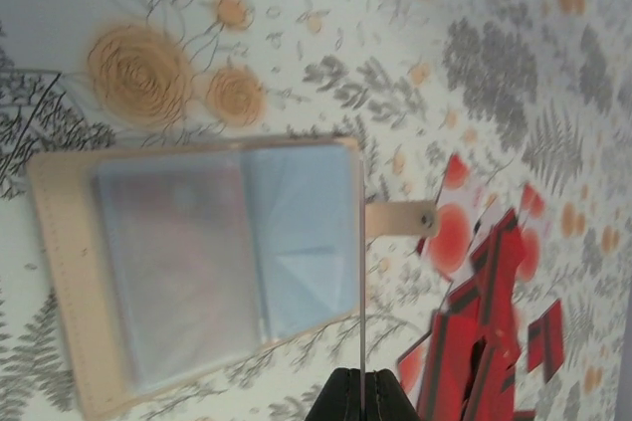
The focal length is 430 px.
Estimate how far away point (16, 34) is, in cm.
14.5
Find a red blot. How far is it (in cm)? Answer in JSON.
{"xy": [449, 244], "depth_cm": 33.0}
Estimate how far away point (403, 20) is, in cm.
27.7
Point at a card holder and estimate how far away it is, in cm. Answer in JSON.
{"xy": [203, 236], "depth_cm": 19.5}
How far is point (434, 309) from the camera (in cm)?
32.8
